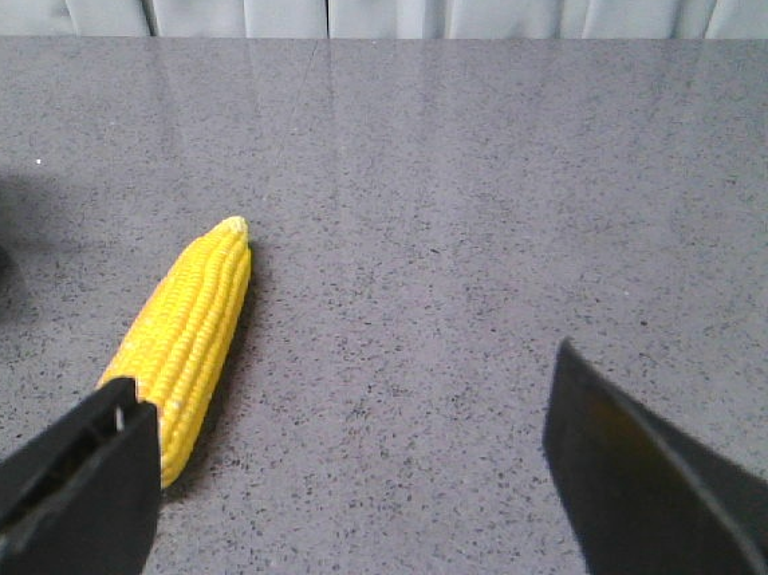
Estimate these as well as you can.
<question>How much lateral travel brings the tool tip in line with the corn in centimetres?</question>
<answer>Left 8.0 cm.</answer>
<question>Project the fingertip-to-corn vector onto the approach axis: how long is it in centimetres?</question>
<answer>17.3 cm.</answer>
